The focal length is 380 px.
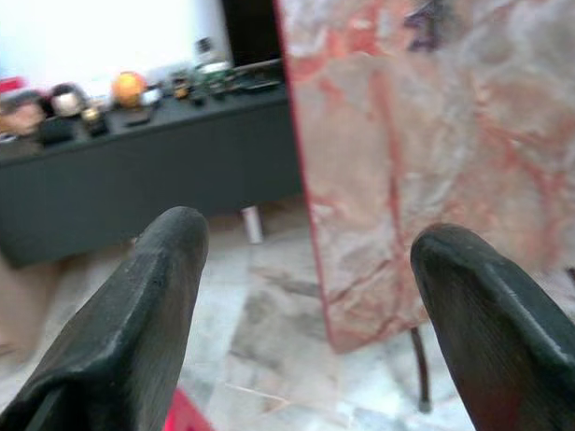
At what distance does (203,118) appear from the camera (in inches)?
39.56

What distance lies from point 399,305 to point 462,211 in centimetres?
20.3

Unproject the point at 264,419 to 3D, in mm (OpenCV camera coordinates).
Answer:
(-51, 454, 840)

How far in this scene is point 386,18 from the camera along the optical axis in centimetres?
45.5

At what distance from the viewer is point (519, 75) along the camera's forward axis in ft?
1.818

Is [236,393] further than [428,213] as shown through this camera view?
Yes

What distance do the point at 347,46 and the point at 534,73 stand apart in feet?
1.036

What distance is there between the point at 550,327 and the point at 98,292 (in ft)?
0.245

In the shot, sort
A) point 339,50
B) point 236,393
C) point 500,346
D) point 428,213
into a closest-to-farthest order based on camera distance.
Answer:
point 500,346, point 339,50, point 428,213, point 236,393

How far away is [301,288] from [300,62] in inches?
31.83

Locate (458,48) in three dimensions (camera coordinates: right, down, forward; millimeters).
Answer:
(229, -225, 504)

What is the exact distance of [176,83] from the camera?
1.219m

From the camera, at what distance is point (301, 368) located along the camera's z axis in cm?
92.6

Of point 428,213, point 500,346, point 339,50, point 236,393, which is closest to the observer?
point 500,346

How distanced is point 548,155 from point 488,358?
0.721 metres

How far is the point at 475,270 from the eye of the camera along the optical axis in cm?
7.4

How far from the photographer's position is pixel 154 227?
8.9cm

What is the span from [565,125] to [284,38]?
0.512m

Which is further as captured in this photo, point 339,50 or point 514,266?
point 339,50

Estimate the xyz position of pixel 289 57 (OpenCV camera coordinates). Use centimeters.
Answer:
(0.3, -18.4, 44.0)

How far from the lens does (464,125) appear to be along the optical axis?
1.847ft

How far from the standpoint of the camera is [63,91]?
1138mm

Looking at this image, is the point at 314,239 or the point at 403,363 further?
the point at 403,363
